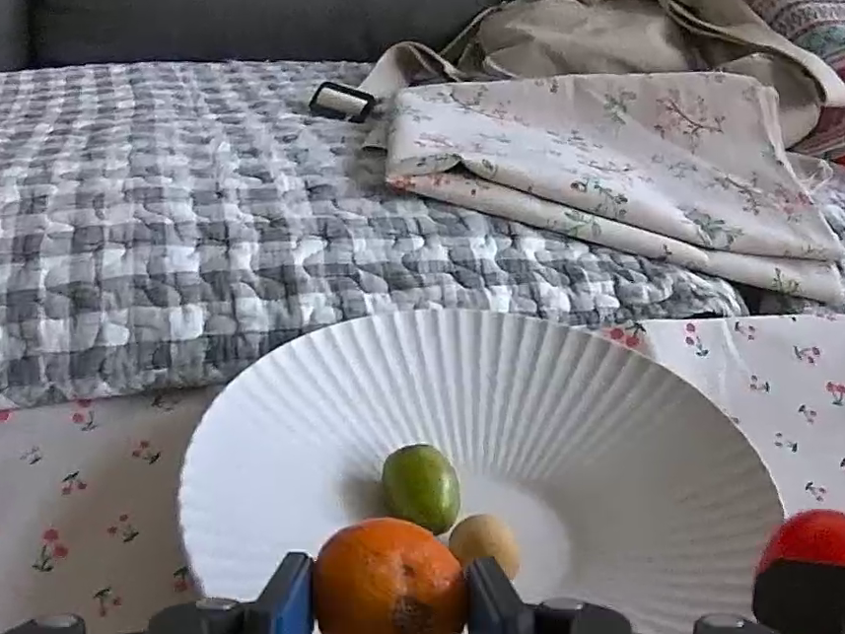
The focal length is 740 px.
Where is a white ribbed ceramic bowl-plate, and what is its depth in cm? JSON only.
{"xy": [649, 417], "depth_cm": 29.9}
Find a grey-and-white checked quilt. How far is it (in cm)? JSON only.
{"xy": [8, 249], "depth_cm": 32.6}
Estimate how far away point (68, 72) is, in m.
0.65
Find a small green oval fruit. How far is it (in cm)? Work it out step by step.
Location: (419, 486)
Edge pixels: (383, 489), (458, 489)
Apparent span = 458 - 383 = 75 px
True span ≈ 2.8 cm
Depth = focal length · true span / apparent span = 740 · 2.8 / 75 = 27.6 cm
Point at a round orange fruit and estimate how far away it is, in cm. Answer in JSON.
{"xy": [389, 597], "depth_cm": 13.4}
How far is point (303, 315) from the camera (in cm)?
34.3
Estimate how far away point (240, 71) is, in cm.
67.8
